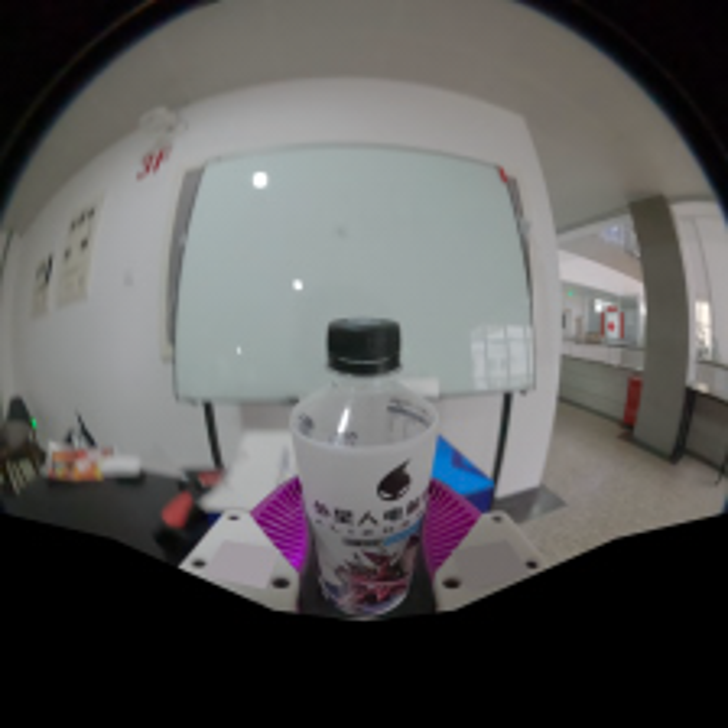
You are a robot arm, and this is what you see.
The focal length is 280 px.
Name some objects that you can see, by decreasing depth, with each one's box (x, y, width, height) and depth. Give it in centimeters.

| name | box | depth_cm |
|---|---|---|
| whiteboard | [176, 146, 357, 257] | 79.5 |
| blue box | [432, 436, 62, 78] | 40.4 |

